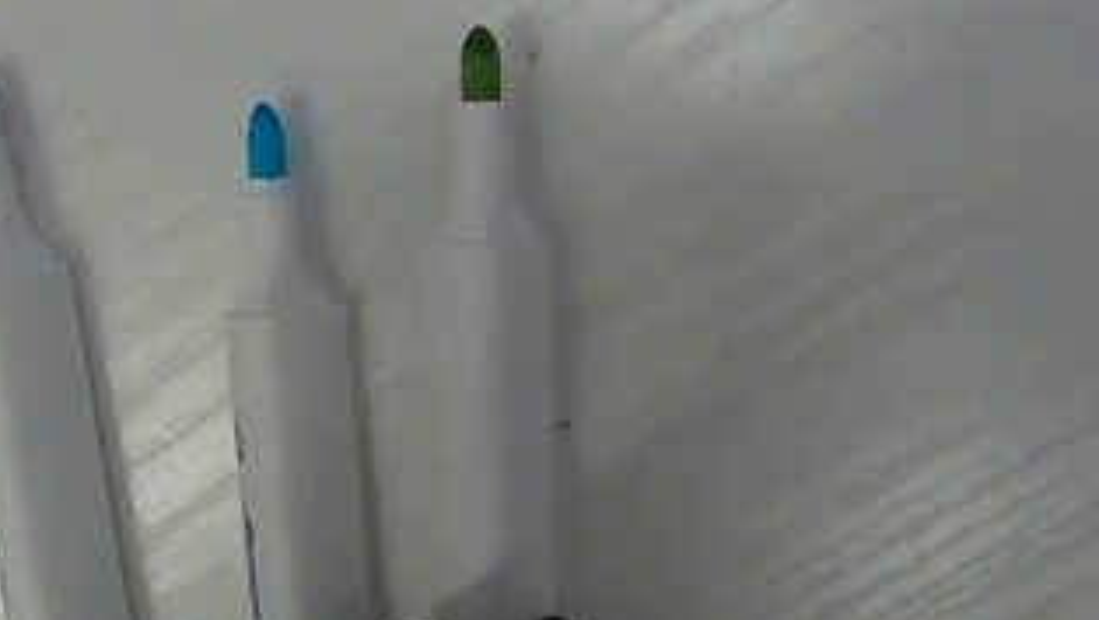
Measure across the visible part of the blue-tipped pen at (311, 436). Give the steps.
Actual span ~ 1.3 cm
Opposite edges: (234, 445), (359, 432)
Apparent span = sqrt((359 - 234)**2 + (445 - 432)**2) = 126 px
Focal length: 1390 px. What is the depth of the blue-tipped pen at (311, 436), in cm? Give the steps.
Depth = focal length * actual span / apparent span = 1390 * 1.3 / 126 = 14.3 cm
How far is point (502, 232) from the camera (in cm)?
14.4
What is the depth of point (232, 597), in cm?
15.2
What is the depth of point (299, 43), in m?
0.141
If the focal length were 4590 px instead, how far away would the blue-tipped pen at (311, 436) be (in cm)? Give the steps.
Depth = focal length * actual span / apparent span = 4590 * 1.3 / 126 = 47.4 cm
